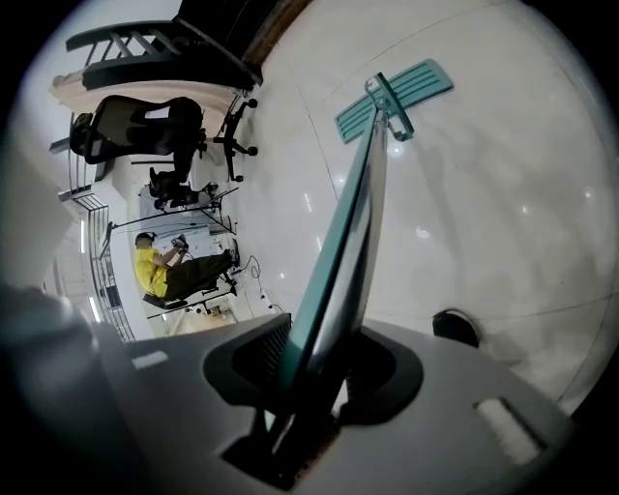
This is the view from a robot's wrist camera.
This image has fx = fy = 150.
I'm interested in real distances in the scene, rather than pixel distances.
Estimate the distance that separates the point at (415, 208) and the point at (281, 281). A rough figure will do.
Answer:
Approx. 84 centimeters
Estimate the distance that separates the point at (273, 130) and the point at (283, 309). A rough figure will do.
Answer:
Approx. 116 centimeters
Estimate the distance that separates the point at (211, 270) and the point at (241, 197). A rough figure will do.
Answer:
Approx. 95 centimeters
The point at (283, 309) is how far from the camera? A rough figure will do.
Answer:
Approx. 102 centimeters
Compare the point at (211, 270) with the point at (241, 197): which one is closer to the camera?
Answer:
The point at (241, 197)
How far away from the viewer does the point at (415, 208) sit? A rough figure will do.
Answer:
Approx. 31 centimeters
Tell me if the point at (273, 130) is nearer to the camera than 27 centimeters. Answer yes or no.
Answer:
No
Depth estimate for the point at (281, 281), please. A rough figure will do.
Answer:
Approx. 93 centimeters
